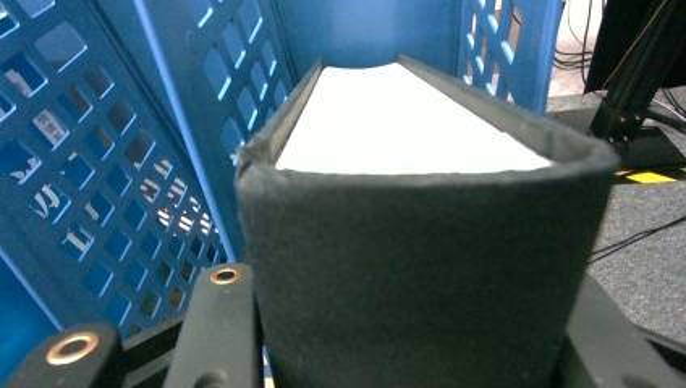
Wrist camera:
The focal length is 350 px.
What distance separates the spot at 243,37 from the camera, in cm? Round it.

12

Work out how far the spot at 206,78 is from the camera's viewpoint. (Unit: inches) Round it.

4

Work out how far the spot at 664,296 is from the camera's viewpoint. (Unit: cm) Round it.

82

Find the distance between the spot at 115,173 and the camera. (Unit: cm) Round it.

17

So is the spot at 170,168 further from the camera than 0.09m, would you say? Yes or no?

Yes

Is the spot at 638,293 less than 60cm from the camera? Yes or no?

No

